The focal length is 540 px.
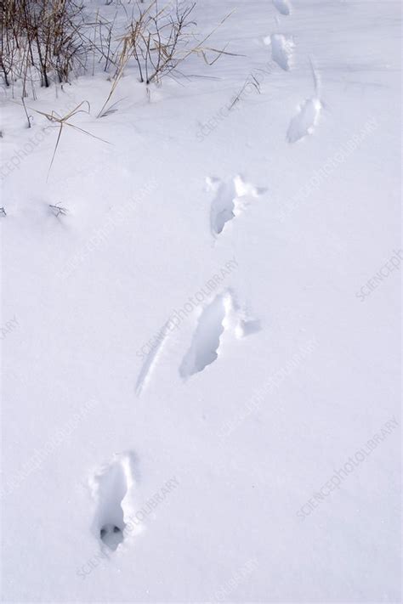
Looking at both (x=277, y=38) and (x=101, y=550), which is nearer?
(x=101, y=550)

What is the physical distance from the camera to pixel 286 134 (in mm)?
2395

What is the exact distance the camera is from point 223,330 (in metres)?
1.83

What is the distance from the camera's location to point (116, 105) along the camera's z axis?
8.07ft

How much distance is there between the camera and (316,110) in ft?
8.21

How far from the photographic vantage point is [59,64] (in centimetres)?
254

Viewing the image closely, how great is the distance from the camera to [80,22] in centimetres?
271

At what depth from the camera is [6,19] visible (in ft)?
7.99

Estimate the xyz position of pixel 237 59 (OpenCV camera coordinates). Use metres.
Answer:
(0.19, -1.25, 2.76)

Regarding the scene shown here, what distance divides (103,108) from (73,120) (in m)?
0.15

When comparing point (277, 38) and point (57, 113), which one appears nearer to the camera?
point (57, 113)

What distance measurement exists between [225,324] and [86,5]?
88.3 inches

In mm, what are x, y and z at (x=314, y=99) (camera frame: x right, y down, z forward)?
(531, -955, 2529)

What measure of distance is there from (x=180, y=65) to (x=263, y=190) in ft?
3.20

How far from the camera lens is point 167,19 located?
9.78 feet

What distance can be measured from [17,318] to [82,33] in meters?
1.72

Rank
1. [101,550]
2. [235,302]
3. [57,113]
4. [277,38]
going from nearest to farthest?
[101,550]
[235,302]
[57,113]
[277,38]

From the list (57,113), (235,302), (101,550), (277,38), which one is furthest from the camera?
(277,38)

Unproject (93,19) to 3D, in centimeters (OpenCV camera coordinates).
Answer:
(-58, -153, 291)

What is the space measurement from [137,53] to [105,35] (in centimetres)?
22

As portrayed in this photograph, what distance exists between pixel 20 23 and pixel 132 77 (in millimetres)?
549

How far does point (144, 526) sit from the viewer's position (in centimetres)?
145

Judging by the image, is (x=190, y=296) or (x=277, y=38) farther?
(x=277, y=38)
